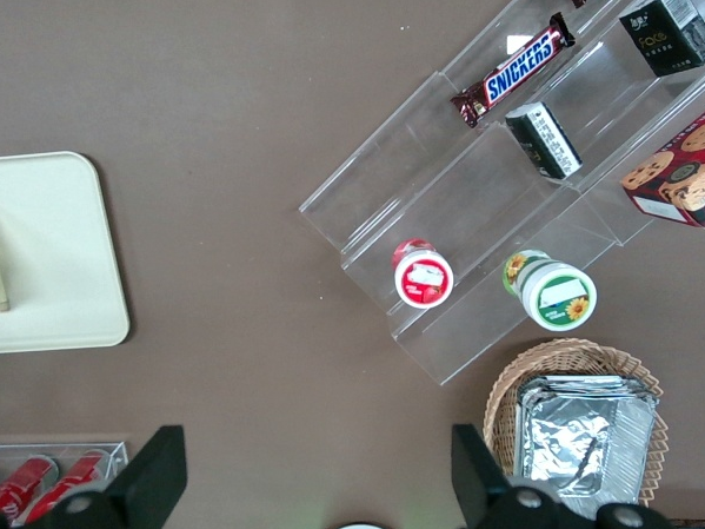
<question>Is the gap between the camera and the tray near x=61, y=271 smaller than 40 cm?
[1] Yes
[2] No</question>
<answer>[2]</answer>
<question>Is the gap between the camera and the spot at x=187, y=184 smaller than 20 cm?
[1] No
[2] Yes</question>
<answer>[1]</answer>
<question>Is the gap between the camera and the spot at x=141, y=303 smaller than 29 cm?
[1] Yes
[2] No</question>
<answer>[2]</answer>
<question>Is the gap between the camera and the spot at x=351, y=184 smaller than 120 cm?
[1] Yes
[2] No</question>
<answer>[1]</answer>
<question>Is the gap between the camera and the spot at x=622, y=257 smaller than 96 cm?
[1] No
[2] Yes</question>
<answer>[2]</answer>
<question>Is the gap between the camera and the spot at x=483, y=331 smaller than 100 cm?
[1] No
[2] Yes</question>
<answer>[2]</answer>
